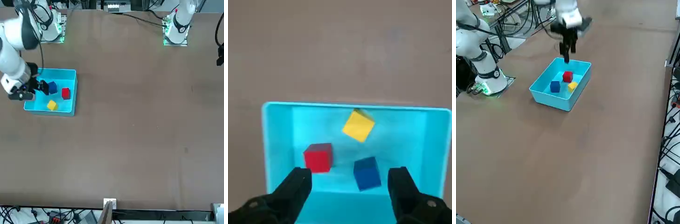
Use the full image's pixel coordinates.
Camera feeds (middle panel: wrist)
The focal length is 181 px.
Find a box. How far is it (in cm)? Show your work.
Location: (277, 103)
Endpoints: (264, 162), (446, 167)
Span in pixels = √((446 − 264)² + (167 − 162)²) = 182 px
Real span ≈ 31.9 cm
Depth = focal length × real span ÷ span in pixels = 181 × 31.9 ÷ 182 = 31.7 cm
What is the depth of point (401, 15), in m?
0.356
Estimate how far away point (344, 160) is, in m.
0.413
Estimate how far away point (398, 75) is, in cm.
37.7
